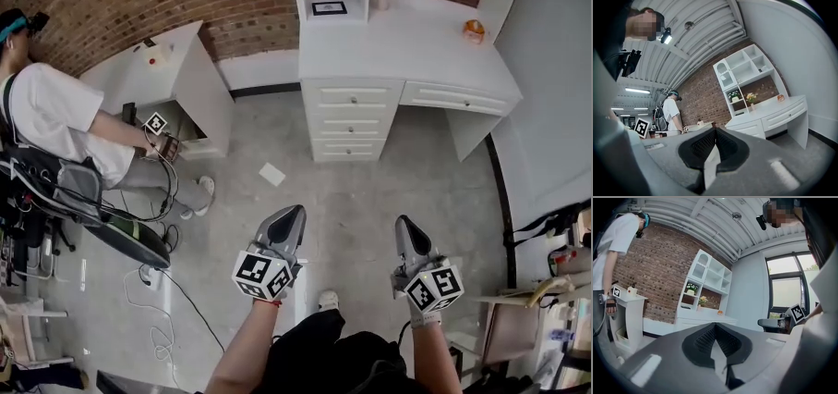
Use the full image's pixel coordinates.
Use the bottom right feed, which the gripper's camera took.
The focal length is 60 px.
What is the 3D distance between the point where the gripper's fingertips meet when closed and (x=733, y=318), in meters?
1.526

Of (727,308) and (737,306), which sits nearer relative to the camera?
(737,306)

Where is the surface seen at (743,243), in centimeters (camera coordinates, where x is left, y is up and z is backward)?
(-90.8, 167.3, -142.0)

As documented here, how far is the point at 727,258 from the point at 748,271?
3.069 ft

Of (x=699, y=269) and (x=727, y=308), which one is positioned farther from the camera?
(x=727, y=308)

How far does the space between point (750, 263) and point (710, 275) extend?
1.316 metres

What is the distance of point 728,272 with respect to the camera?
1.548 m

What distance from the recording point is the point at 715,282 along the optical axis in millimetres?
1455

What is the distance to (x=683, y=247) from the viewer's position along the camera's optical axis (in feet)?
3.351

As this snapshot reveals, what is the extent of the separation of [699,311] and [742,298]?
43.46 inches

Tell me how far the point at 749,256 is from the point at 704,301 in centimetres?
202.3

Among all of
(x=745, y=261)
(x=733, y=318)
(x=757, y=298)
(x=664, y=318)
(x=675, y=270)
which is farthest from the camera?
(x=745, y=261)

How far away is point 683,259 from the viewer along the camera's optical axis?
1.060 meters

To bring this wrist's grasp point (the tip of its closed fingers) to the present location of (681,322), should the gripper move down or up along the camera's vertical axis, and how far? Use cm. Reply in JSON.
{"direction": "down", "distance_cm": 22.3}

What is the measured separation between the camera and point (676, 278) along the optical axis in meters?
0.997

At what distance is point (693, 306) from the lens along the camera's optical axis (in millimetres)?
1063

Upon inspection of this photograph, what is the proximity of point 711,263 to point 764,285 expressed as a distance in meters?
1.333

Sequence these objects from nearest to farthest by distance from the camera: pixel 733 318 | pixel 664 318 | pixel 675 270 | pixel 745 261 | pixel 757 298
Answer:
pixel 664 318 < pixel 675 270 < pixel 757 298 < pixel 733 318 < pixel 745 261

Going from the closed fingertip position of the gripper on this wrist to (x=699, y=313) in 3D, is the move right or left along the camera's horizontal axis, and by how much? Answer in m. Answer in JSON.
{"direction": "left", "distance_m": 0.251}

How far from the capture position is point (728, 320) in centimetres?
90.6

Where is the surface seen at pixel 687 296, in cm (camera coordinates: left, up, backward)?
(57.6, -3.2, -113.1)

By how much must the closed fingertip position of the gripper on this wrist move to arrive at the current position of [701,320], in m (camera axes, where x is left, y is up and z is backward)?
(0.168, -0.232, -0.492)

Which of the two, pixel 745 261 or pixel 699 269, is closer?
pixel 699 269

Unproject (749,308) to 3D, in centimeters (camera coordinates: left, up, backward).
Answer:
(-78.2, -31.4, -122.5)

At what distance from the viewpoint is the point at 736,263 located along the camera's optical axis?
1.973m

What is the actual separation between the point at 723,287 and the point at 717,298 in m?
0.351

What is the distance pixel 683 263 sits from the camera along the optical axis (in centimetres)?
106.9
